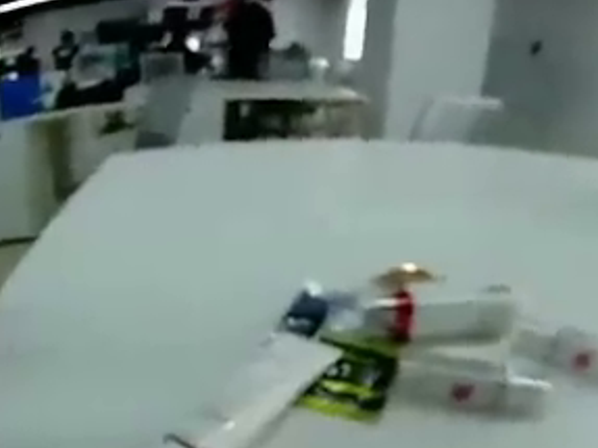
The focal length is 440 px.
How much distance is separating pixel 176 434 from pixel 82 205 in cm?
61.4

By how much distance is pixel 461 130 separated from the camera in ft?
4.595

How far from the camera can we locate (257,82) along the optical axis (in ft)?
11.020

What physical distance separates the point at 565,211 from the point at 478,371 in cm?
61.1

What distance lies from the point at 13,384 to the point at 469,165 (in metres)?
0.996

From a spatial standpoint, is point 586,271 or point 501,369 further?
point 586,271

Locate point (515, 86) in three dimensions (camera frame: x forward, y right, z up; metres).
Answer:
(3.273, 1.730, 1.215)

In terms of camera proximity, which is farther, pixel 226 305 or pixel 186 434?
pixel 226 305

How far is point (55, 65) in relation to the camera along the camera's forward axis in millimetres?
4477

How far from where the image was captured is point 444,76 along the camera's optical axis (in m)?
2.863

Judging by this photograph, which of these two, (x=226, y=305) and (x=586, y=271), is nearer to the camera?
(x=226, y=305)

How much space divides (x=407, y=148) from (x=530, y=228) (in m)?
0.527

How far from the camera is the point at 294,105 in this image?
136.71 inches

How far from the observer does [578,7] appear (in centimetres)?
251.0

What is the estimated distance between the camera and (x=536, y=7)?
9.573 ft

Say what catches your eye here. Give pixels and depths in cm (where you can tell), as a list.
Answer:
- large white oval table (534, 215): 71.0 cm
- red band (401, 313)
- shorter white tube (576, 351): 32.4 cm

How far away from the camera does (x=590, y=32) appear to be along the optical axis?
2446 mm

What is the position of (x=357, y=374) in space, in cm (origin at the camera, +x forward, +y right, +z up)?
(33.8, 4.5, -11.9)
